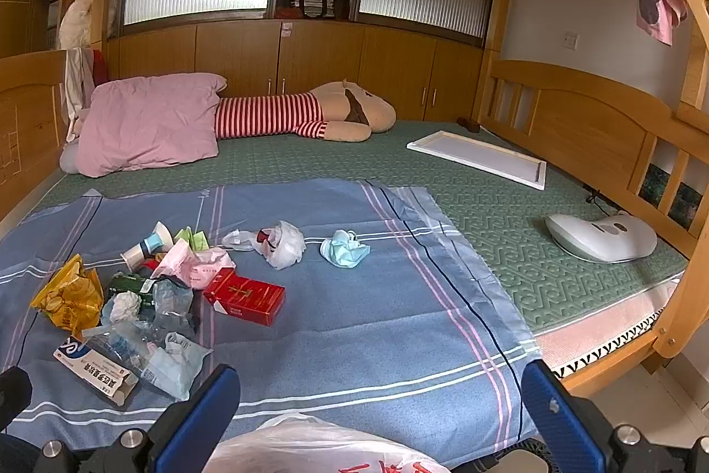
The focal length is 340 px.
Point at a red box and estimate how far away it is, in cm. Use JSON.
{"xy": [242, 297], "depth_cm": 41.2}
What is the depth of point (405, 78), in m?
1.486
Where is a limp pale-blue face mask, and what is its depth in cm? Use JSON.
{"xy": [342, 250], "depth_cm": 49.2}
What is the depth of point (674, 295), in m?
0.483
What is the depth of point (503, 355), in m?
0.412
